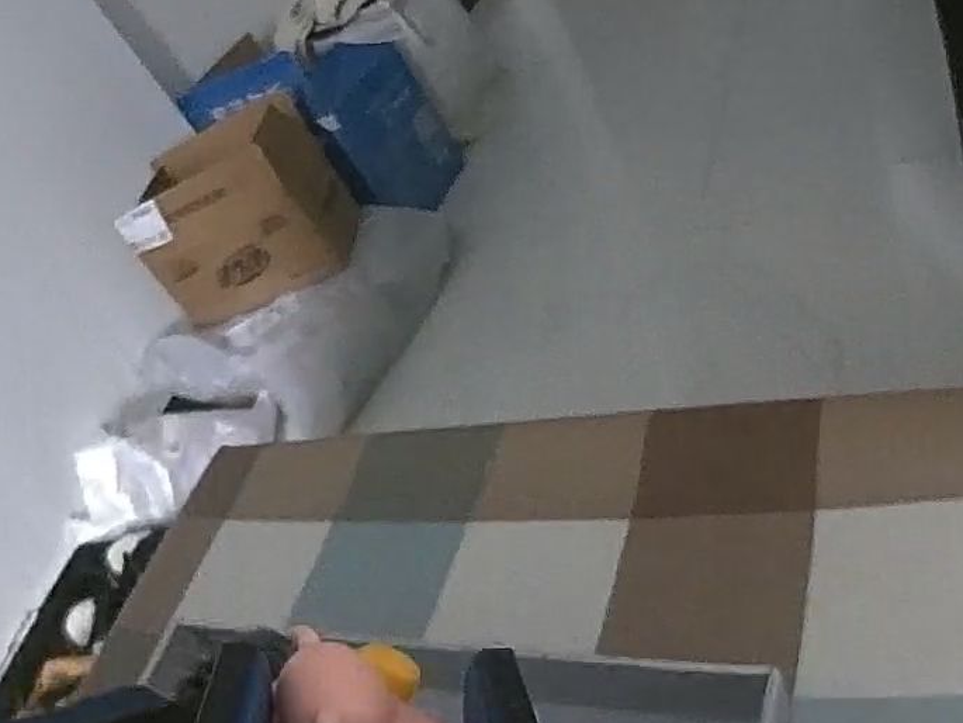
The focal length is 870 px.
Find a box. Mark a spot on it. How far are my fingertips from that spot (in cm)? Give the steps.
Where the fingertips would meet: pixel (378, 687), depth ≈ 12.9 cm
Box: pixel (242, 215), depth ≈ 111.8 cm
Forward = object depth − fingertip depth = 111.8 − 12.9 = 98.9 cm
Right of the fingertips ≈ -17.2 cm
Down from the fingertips ≈ -34.4 cm
Straight-line distance = √(forward² + right² + down²) = √(98.9² + (-17.2)² + (-34.4)²) = 106.1 cm
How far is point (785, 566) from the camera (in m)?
0.232
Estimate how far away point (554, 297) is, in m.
1.100
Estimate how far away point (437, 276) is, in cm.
123.1
